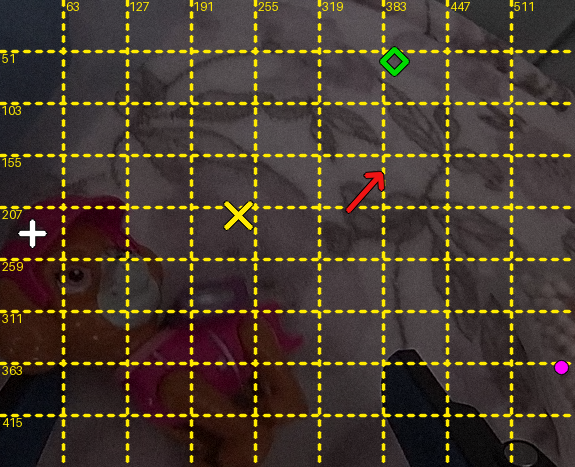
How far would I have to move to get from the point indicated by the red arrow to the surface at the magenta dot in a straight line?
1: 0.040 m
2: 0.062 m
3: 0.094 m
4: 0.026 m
3
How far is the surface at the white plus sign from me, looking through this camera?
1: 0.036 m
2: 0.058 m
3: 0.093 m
3
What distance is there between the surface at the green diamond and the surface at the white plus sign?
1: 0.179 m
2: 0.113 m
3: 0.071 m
1
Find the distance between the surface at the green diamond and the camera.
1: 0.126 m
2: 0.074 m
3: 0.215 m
3
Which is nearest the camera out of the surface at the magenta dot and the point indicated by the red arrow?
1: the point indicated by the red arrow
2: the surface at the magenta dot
2
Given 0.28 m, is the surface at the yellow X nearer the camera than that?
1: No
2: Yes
2
